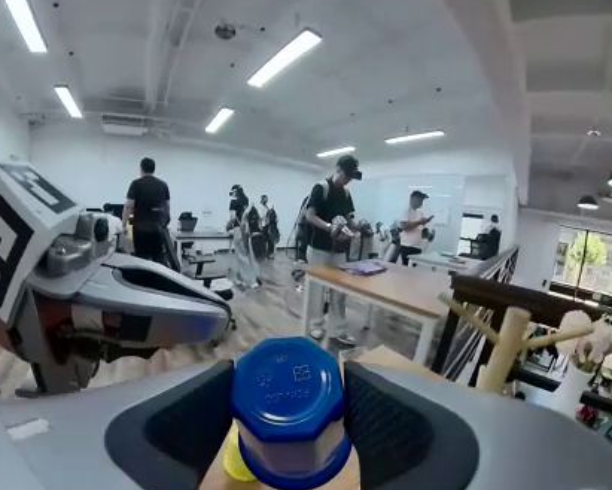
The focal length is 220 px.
- the spot at <231, 356> depth estimate: 168 cm
- distance camera to the spot at <240, 343>: 189 cm
- range the spot at <102, 295> to the spot at <444, 139>: 593 cm
- the spot at <474, 127> depth estimate: 391 cm
- lens-to-spot at <102, 295> distance: 10 cm
- closer: the spot at <346, 164> or the spot at <457, 215>: the spot at <346, 164>
